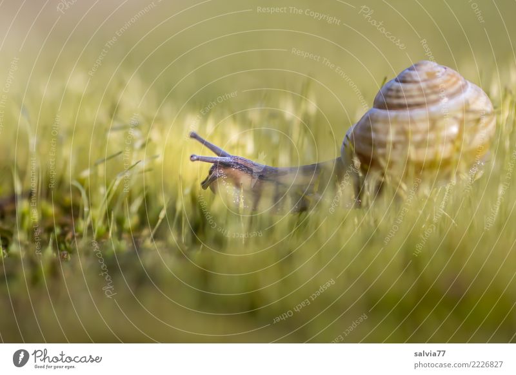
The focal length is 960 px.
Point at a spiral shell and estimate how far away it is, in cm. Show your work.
Position in the image: (424, 122)
Endpoints: (344, 143), (492, 105)
Apparent span = sqrt((492 - 344)**2 + (143 - 105)**2) = 153 px
True span ~ 2.0 cm
Distance = focal length * true span / apparent span = 960 * 2.0 / 153 = 12.5 cm
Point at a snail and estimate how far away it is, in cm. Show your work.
Position in the image: (376, 145)
Endpoints: (203, 187), (492, 107)
Apparent span = sqrt((492 - 203)**2 + (187 - 107)**2) = 300 px
True span ~ 3.9 cm
Distance = focal length * true span / apparent span = 960 * 3.9 / 300 = 12.5 cm
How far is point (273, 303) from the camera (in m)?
0.12
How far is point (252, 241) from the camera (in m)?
0.12
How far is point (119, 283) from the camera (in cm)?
11.7
